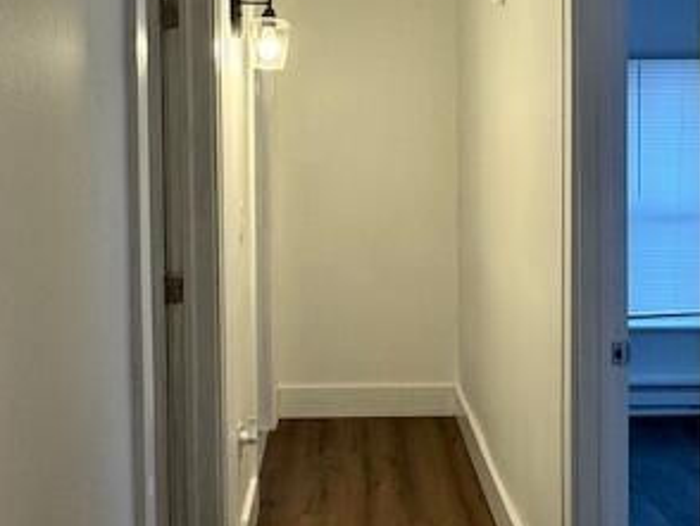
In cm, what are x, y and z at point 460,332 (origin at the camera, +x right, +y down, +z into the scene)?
(59, 35, 438)

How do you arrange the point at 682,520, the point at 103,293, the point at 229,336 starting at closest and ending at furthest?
1. the point at 103,293
2. the point at 229,336
3. the point at 682,520

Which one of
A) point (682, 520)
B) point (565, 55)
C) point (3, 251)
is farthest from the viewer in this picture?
point (682, 520)

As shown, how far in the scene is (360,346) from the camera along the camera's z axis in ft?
14.6

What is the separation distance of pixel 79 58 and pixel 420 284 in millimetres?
3346

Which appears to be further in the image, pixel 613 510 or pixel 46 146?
pixel 613 510

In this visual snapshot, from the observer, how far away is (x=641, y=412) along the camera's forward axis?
14.6 ft

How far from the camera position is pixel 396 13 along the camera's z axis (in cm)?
415

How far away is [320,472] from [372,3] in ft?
7.74

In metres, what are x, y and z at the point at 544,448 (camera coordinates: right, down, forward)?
(0.59, 0.55, 2.51)

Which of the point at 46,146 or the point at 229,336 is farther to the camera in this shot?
the point at 229,336

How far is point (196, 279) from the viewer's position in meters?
2.28

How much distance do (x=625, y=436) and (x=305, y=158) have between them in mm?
2526

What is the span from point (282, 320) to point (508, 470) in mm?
1659

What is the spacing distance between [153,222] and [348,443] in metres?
2.25

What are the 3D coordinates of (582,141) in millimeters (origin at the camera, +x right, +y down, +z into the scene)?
(608, -321, 2070)

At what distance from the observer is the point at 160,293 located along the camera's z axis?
7.42 feet

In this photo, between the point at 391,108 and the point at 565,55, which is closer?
the point at 565,55

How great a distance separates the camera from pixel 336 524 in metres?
3.35

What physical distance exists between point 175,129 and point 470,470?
7.67ft

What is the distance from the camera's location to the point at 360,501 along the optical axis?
355 cm

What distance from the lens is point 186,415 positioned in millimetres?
2325

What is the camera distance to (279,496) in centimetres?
361
